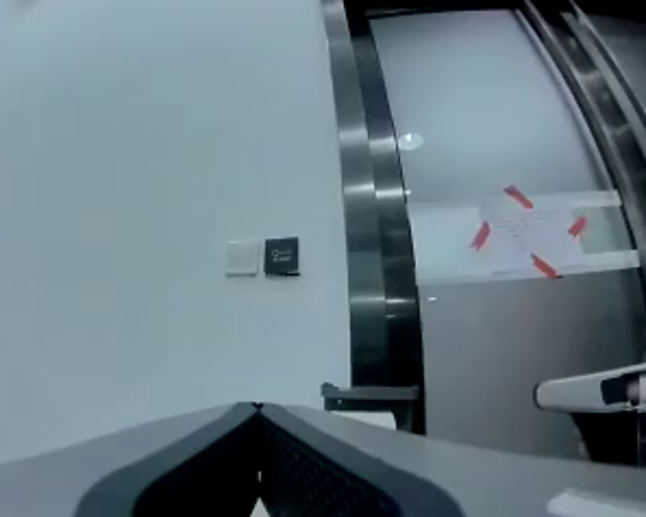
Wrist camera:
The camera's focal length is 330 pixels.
1. Which is further off, point (272, 242) or point (390, 137)?
point (390, 137)
2. Depth of point (401, 190) from the viewer? Measure in inches. Digits only.
38.8
3. Does the camera see point (429, 205) at a greater distance than point (218, 357)?
yes
4. Estimate the distance from the camera to point (442, 16). Measure in inches. Digits only.
47.5
5. Checking: how far is point (473, 29) from my camera right now? Measure in inches. Digits only.
45.8
